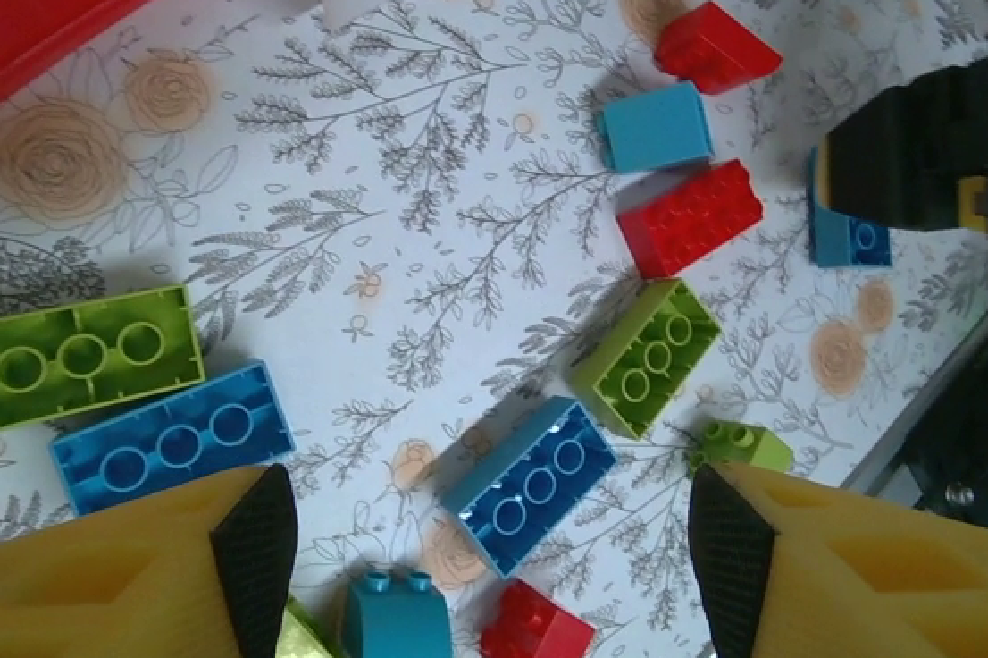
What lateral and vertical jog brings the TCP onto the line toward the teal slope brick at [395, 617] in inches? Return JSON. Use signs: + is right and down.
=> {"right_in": -1.2, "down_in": 5.7}
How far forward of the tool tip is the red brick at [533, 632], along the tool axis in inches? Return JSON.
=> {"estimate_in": 3.6}
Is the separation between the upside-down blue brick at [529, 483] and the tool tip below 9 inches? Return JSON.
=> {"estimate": true}
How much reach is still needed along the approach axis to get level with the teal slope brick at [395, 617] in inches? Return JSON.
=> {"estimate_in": 3.4}
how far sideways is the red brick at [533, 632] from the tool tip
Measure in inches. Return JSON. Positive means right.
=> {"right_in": 0.6}
